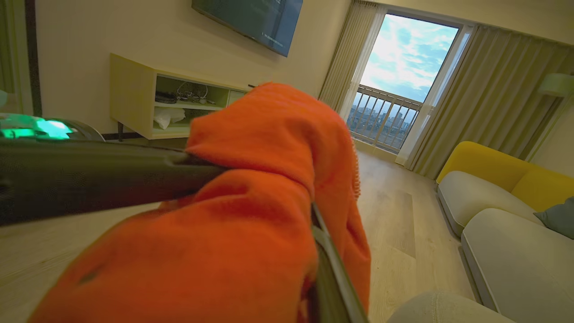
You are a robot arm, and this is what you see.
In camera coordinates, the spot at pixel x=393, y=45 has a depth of 3.339 meters.
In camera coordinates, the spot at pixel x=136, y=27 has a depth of 1.176 meters.
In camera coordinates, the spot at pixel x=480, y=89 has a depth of 2.816 meters.
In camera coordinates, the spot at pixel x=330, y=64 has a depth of 3.573 meters.
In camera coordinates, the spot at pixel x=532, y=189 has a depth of 1.838 meters.
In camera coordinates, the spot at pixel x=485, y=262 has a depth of 1.038 meters.
